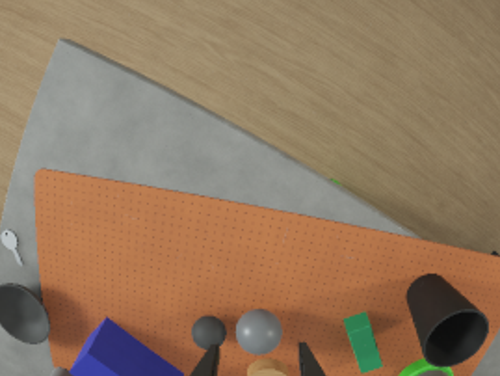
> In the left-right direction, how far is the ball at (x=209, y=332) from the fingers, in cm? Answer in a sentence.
Measured sideways from the fingers, the position of the ball at (x=209, y=332) is 6.5 centimeters left.
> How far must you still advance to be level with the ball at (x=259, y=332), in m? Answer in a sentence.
Measured along the approach axis, the fingertips are short of the ball at (x=259, y=332) by 0.217 meters.
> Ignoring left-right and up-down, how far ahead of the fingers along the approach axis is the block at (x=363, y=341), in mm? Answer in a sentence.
The remaining forward travel before the fingers are even with the block at (x=363, y=341) is 237 millimeters.
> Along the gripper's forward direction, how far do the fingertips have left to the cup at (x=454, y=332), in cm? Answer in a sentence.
For the fingertips to be even with the cup at (x=454, y=332), the arm must advance 21.4 centimeters.
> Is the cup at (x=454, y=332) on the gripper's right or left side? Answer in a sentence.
From the hand's current position, the cup at (x=454, y=332) is to the right.
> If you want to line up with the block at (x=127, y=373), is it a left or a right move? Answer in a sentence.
Relative to the end effector, the block at (x=127, y=373) falls on the left.
